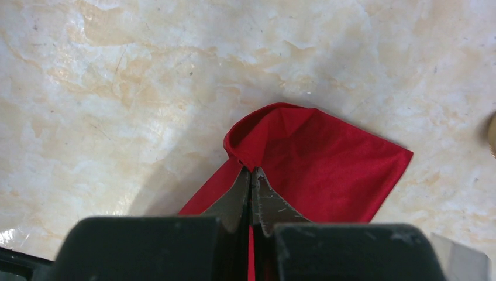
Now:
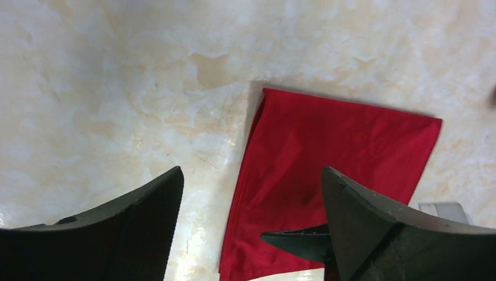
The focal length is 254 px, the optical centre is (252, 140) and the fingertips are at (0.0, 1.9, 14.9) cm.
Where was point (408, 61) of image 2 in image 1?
[361, 60]
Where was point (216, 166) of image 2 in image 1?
[109, 137]
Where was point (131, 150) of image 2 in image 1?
[8, 97]
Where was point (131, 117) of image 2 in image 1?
[7, 60]
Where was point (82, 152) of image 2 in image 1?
out of view
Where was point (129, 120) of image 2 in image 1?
[5, 63]
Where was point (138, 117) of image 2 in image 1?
[16, 62]
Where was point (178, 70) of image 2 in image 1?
[61, 16]
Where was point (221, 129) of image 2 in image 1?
[115, 95]
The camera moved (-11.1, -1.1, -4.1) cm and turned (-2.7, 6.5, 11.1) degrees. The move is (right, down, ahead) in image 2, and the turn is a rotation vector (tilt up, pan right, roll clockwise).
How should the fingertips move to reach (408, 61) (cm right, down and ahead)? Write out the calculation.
In image 1: (361, 60)
Lens distortion: small
Without the rotation = (361, 60) rotated by (2.7, -6.5, -11.1) degrees = (312, 33)
Disparity in x = 312 − 408 = -96 px
Pixels from centre = 312 − 252 = 60 px
Depth = (focal length × move right − pixels from centre × move ahead) ÷ disparity = (254 × (-11.1) − 60 × (-4.1)) ÷ (-96) = (-2819.4 − (-246)) ÷ (-96) = -2573.4 ÷ (-96) = 26.8 cm
Right of the camera ≈ 16.7 cm
Down from the camera ≈ -8.4 cm
Offset = (right, down, depth) − fingertips = (16.7, -8.4, 26.8) − (0.0, 1.9, 14.9) = (16.7, -10.3, 11.9) cm
Between the fingers? no
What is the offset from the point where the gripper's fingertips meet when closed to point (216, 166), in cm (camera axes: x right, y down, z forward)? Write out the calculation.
In image 1: (109, 137)
Lens distortion: small
Without the rotation = (109, 137) rotated by (2.7, -6.5, -11.1) degrees = (70, 157)
Disparity in x = 70 − 216 = -146 px
Pixels from centre = 70 − 252 = -182 px
Depth = (focal length × move right − pixels from centre × move ahead) ÷ disparity = (254 × (-11.1) − (-182) × (-4.1)) ÷ (-146) = (-2819.4 − 746.2) ÷ (-146) = -3565.6 ÷ (-146) = 24.4 cm
Right of the camera = (x − centre x) × depth ÷ focal length = (216 − 252) × 24.4 ÷ 254 = -3.5 cm
Down from the camera = (y − centre y) × depth ÷ focal length = (166 − 140) × 24.4 ÷ 254 = 2.5 cm
Offset = (right, down, depth) − fingertips = (-3.5, 2.5, 24.4) − (0.0, 1.9, 14.9) = (-3.5, 0.6, 9.5) cm
Between the fingers? no
